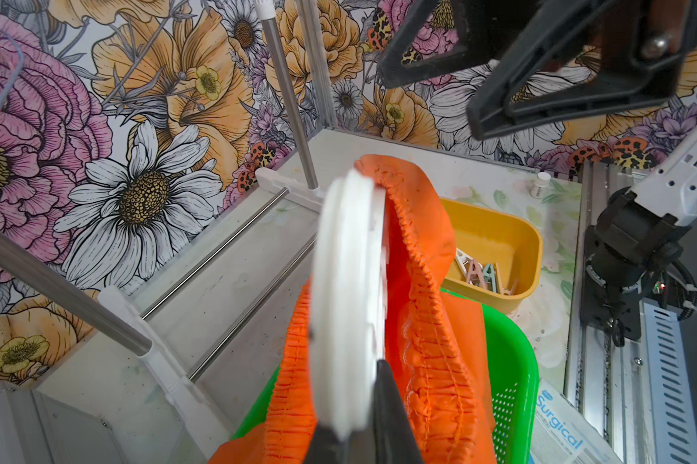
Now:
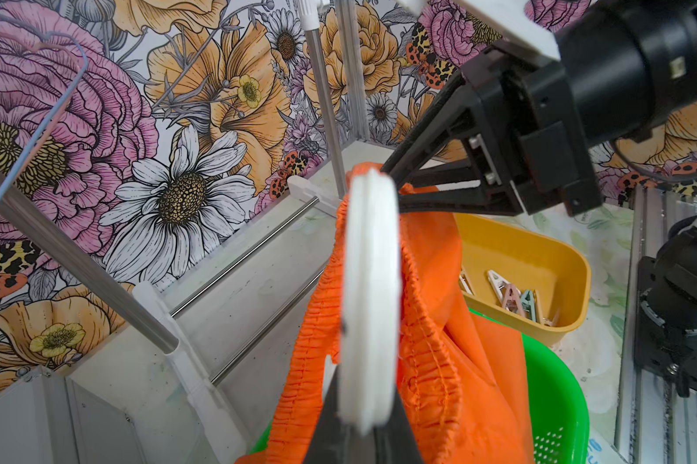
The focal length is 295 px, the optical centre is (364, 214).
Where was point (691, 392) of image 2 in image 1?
[626, 341]
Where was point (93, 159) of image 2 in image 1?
[41, 163]
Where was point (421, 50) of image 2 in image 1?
[382, 35]
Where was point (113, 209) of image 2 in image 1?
[68, 214]
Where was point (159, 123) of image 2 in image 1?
[112, 120]
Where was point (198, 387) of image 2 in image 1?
[176, 385]
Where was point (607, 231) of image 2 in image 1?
[559, 204]
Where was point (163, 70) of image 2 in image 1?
[111, 64]
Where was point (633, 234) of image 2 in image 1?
[581, 206]
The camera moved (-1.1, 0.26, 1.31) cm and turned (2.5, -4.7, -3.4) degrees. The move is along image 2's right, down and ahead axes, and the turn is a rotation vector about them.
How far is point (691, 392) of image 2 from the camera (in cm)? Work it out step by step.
In image 1: (626, 341)
Lens distortion: small, but non-square pixels can throw off triangulation
Depth by eye ≈ 36.4 cm
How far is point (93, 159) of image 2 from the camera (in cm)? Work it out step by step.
In image 1: (41, 163)
Lens distortion: small
Without the rotation = (41, 163) rotated by (-2.5, 4.7, 3.4) degrees = (95, 163)
Disparity in y = 163 - 159 = 4 px, too small to triangulate
Depth by eye ≈ 46.7 cm
